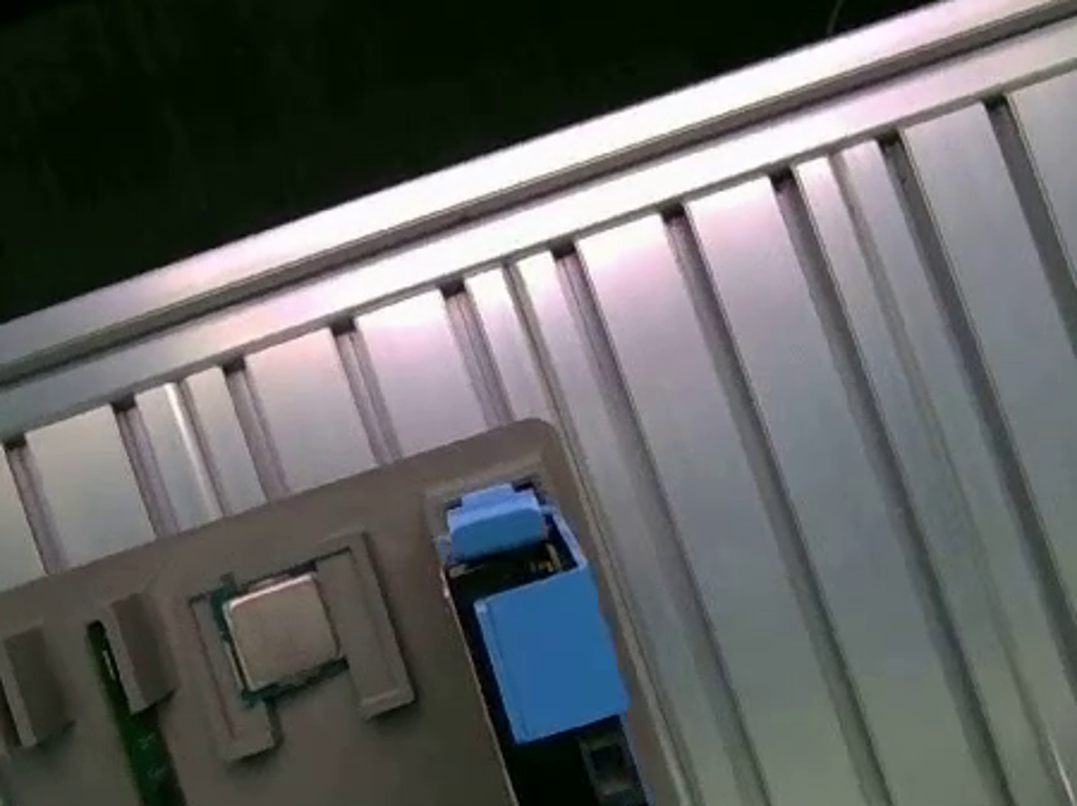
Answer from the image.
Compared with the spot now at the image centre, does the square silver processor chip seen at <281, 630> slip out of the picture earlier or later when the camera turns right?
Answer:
earlier
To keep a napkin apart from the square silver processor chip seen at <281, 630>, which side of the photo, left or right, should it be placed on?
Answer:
right
